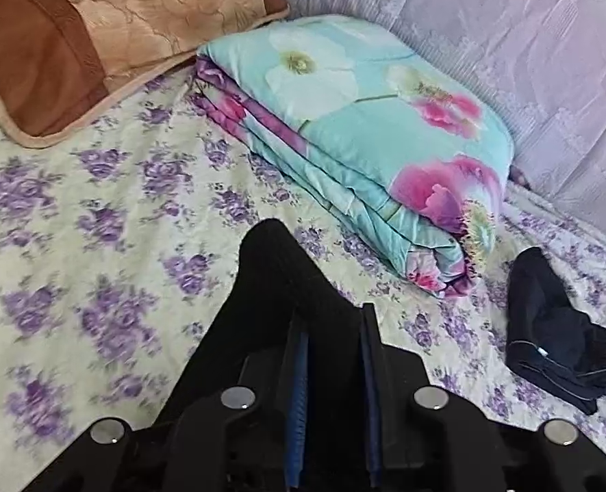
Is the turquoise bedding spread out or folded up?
Folded up

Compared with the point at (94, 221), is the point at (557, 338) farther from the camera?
yes

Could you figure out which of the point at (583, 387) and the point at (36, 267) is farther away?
The point at (583, 387) is the more distant one.

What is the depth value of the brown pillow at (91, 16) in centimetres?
37.6 cm from the camera.

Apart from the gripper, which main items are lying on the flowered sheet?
A blanket, a brown cushion or pillow, and dark cloth items

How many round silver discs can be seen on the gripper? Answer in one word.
Four

